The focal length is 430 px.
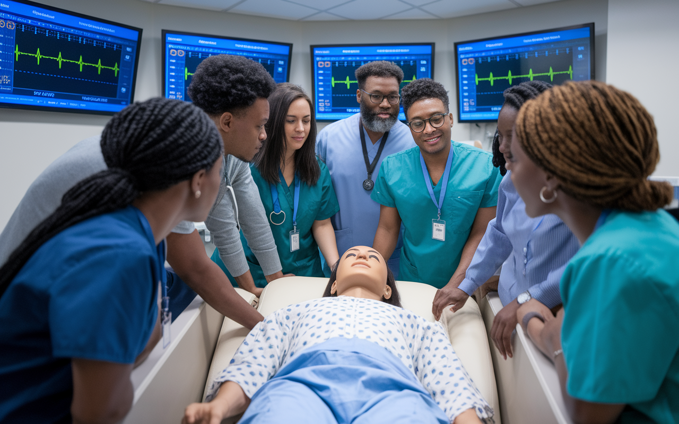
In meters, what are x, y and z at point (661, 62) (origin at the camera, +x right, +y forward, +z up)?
(2.34, 3.13, 1.09)

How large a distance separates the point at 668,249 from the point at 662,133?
3.13 metres

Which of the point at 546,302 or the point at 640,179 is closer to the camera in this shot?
the point at 640,179

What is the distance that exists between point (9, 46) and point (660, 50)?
14.8 feet

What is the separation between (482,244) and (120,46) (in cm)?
315

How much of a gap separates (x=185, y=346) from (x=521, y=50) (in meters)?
3.50

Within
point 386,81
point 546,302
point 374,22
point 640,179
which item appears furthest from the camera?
point 374,22

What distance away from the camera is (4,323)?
761 millimetres

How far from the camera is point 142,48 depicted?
142 inches

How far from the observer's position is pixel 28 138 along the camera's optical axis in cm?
308

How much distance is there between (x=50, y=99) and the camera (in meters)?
3.09

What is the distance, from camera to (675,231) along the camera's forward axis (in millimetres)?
782

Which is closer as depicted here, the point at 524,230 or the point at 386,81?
the point at 524,230

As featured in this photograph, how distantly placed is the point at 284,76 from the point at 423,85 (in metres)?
2.23

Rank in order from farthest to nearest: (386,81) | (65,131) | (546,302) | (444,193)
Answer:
(65,131), (386,81), (444,193), (546,302)

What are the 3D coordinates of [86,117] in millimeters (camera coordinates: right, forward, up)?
(-1980, 3373, 736)

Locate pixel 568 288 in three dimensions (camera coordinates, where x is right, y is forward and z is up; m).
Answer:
(0.44, 0.83, -0.15)

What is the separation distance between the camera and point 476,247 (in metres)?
2.03

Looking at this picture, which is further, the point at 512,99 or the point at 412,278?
the point at 412,278

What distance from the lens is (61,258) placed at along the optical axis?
2.45 ft

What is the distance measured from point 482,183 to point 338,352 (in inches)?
45.2

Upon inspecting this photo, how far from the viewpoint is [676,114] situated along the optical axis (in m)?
3.14

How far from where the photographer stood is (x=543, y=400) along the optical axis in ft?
3.32
